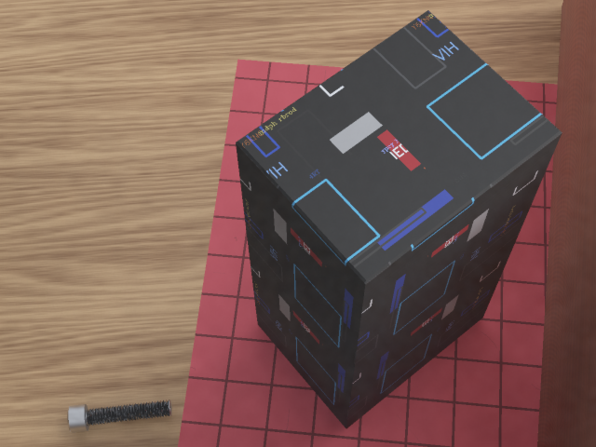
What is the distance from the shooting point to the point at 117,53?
1.866 feet

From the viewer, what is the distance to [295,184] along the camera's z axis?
332mm

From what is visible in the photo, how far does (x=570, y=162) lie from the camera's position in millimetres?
484

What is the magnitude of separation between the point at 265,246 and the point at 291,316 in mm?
47

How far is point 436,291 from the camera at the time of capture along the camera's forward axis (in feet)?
1.275

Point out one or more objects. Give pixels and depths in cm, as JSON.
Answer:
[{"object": "box", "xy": [387, 210], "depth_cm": 32.8}]

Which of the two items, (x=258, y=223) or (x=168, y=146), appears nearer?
(x=258, y=223)

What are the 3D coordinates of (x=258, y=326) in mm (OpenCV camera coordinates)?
(-19, 50, 494)

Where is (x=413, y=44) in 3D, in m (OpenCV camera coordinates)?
(0.041, -0.063, 0.357)

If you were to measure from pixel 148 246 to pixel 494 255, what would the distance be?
18.8cm

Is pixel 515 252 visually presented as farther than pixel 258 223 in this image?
Yes

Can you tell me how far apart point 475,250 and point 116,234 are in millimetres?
210

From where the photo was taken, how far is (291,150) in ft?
1.109

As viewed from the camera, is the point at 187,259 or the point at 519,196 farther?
the point at 187,259

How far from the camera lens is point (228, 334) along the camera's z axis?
0.492 meters

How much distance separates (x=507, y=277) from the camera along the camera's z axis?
1.657 feet

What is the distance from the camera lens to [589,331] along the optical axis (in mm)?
392

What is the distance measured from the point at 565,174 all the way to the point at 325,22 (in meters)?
0.169
